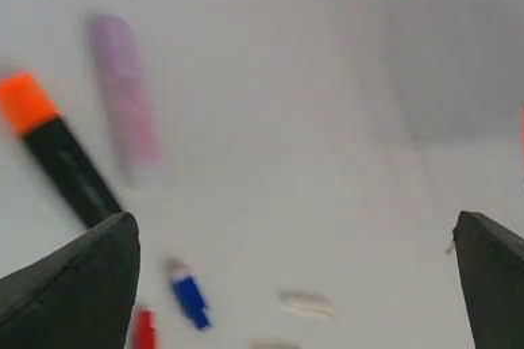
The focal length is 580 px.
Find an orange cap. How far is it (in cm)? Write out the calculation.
Position in the image: (22, 100)
Edge pixels: (7, 77), (39, 126)
Size in pixels = √((39 - 7)² + (126 - 77)²) = 59 px
Actual size ≈ 3.4 cm
Depth = focal length · actual size / size in pixels = 580 · 3.4 / 59 = 33.4 cm
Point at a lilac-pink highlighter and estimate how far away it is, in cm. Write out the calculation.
Position in the image: (110, 31)
Edge pixels: (106, 15), (147, 183)
Size in pixels = √((147 - 106)² + (183 - 15)²) = 173 px
Actual size ≈ 11.6 cm
Depth = focal length · actual size / size in pixels = 580 · 11.6 / 173 = 38.9 cm
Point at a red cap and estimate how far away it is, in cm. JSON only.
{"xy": [145, 329], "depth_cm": 32.8}
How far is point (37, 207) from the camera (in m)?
0.33
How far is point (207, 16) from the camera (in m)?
0.43
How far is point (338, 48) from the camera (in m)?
0.48
